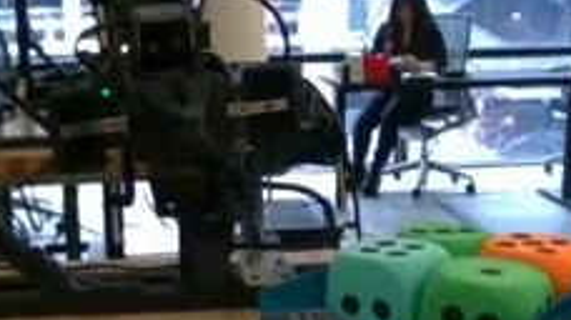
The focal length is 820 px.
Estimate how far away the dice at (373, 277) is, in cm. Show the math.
True size ~ 7.1 cm
Edge pixels: (332, 268), (422, 289)
Apparent size = sqrt((422 - 332)**2 + (289 - 268)**2) = 92 px
Distance from the camera = focal length * true size / apparent size = 820 * 7.1 / 92 = 63.3 cm
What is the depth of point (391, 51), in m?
4.373
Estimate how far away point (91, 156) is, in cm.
61.8
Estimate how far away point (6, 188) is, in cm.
174.4
